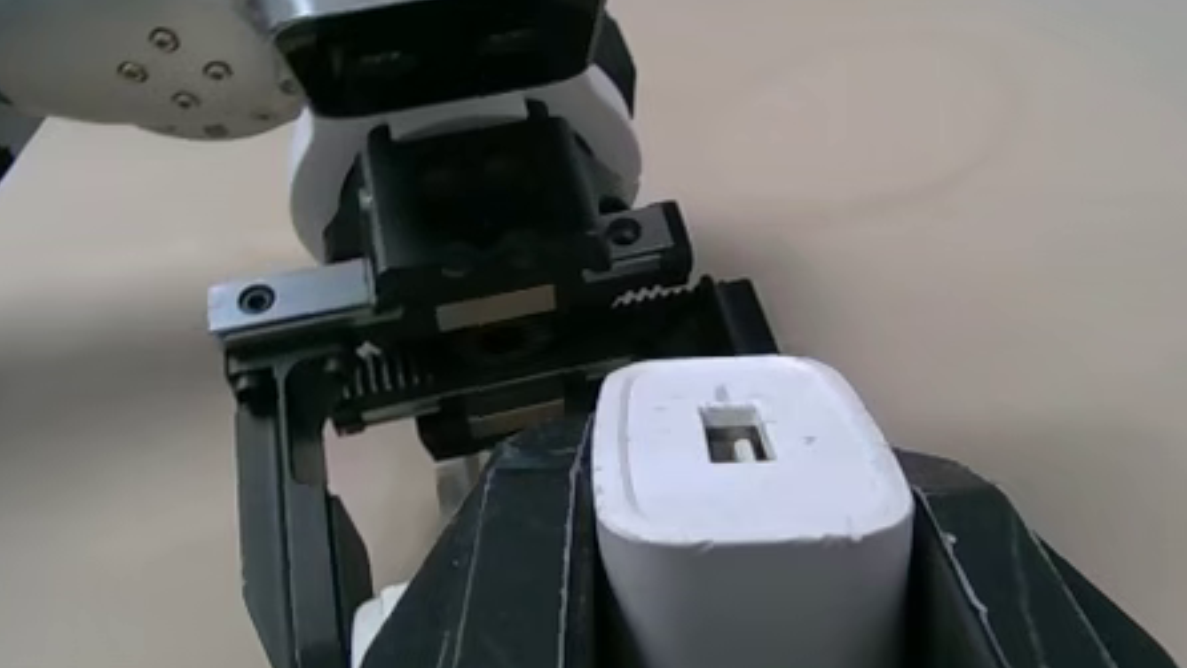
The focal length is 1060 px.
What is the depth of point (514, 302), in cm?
16.0
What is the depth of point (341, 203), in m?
0.18
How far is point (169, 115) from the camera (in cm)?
22.6
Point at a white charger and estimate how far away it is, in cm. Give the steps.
Position in the image: (746, 483)
Endpoints: (629, 657), (898, 657)
Size in the image = 898 - 629 = 269 px
Real size ≈ 1.8 cm
Depth = focal length * real size / size in the image = 1060 * 1.8 / 269 = 7.1 cm
